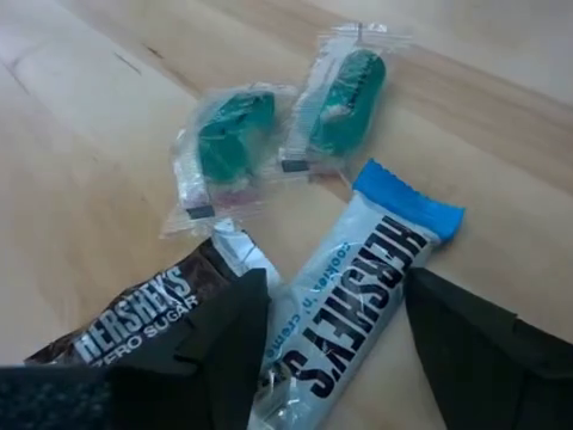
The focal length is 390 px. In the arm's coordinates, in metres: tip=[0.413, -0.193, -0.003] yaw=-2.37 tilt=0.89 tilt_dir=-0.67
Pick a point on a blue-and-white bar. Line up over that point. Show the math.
Blue-and-white bar: pixel (359, 298)
Where the gripper would land: (340, 286)
Gap right in the picture: about 0.006 m
Gap up in the picture: about -0.006 m
Picture right, in the arm's axes = (cos(yaw), sin(yaw)) = (cos(-2.37), sin(-2.37)) = (-0.717, -0.697)
Picture up, in the arm's axes = (-sin(yaw), cos(yaw)) = (0.697, -0.717)
Move = gap right * picture right + gap up * picture up = 0.006 * (-0.717, -0.697) + (-0.006) * (0.697, -0.717) = (-0.008, 0.000) m
New position = tip + move = (0.413, -0.193) + (-0.008, 0.000) = (0.405, -0.193) m
Length of the move = sqrt((-0.008)^2 + 0.000^2) = 0.008 m
Lined up already (within 0.02 m)? 0.008 < 0.02, so yes
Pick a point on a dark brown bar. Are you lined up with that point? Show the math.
Dark brown bar: pixel (134, 317)
Where the gripper would land: (340, 286)
Gap right in the picture: about -0.055 m
Gap up in the picture: about -0.009 m
Picture right, in the arm's axes = (cos(yaw), sin(yaw)) = (cos(-2.37), sin(-2.37)) = (-0.717, -0.697)
Picture up, in the arm's axes = (-sin(yaw), cos(yaw)) = (0.697, -0.717)
Move = gap right * picture right + gap up * picture up = -0.055 * (-0.717, -0.697) + (-0.009) * (0.697, -0.717) = (0.033, 0.045) m
New position = tip + move = (0.413, -0.193) + (0.033, 0.045) = (0.446, -0.148) m
Length of the move = sqrt(0.033^2 + 0.045^2) = 0.056 m
Lined up (within 0.02 m)? 0.056 >= 0.02, so no
